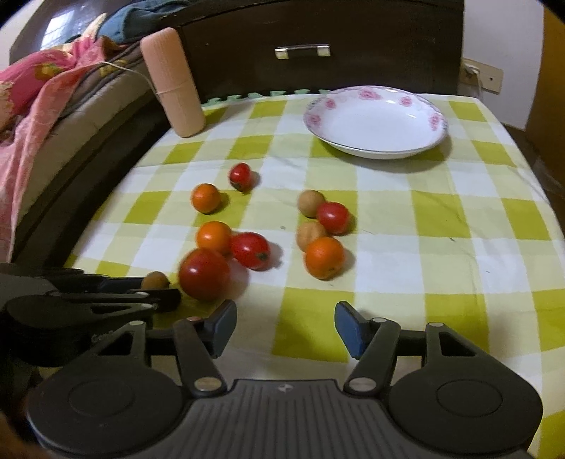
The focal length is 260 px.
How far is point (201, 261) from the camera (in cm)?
19.2
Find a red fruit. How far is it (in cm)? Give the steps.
Pixel: (250, 247)
Edges: (250, 232), (250, 268)
Apparent span = 268 - 232 = 36 px
Real span ≈ 3.0 cm
Distance from the camera = focal length * real span / apparent span = 260 * 3.0 / 36 = 21.7 cm
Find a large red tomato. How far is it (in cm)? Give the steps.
Pixel: (204, 271)
Edges: (192, 297), (215, 251)
Apparent span = sqrt((215 - 192)^2 + (297 - 251)^2) = 51 px
Real span ≈ 4.0 cm
Distance from the camera = focal length * real span / apparent span = 260 * 4.0 / 51 = 20.4 cm
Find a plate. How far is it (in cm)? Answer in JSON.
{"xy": [367, 121], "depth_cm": 32.0}
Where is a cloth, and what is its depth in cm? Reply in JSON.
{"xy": [456, 239], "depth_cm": 20.4}
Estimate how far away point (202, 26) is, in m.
0.346
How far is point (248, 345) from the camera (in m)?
0.186
